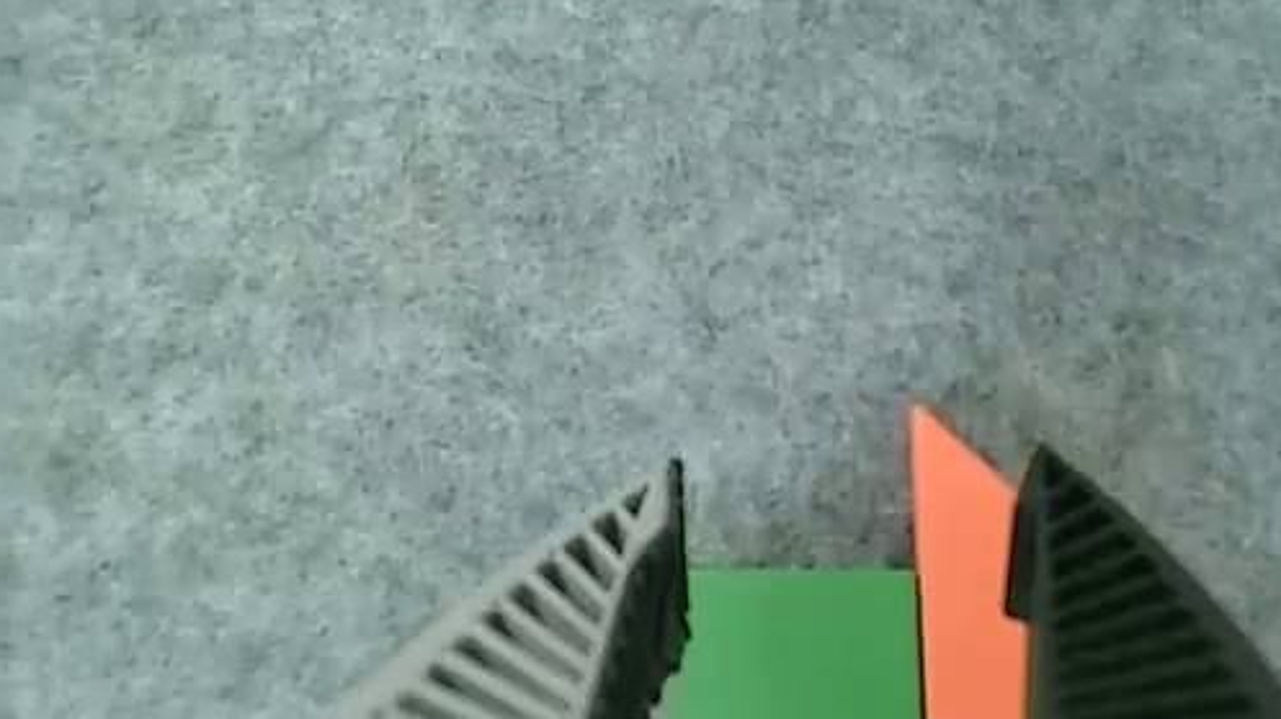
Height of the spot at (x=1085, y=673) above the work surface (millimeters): 84
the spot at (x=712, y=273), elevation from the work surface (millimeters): 0
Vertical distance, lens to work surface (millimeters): 182
